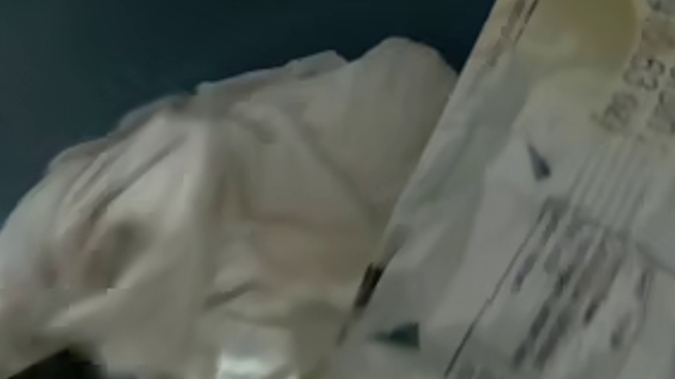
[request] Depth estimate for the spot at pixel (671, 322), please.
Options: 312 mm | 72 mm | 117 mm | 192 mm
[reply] 72 mm
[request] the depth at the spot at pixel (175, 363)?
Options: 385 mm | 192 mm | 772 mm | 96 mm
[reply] 96 mm
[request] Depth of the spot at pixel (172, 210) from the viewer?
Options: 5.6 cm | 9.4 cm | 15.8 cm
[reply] 9.4 cm
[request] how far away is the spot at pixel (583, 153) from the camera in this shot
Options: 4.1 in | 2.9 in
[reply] 2.9 in
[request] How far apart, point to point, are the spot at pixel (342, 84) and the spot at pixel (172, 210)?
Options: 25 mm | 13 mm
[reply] 25 mm
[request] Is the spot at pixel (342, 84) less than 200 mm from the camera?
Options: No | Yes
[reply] Yes
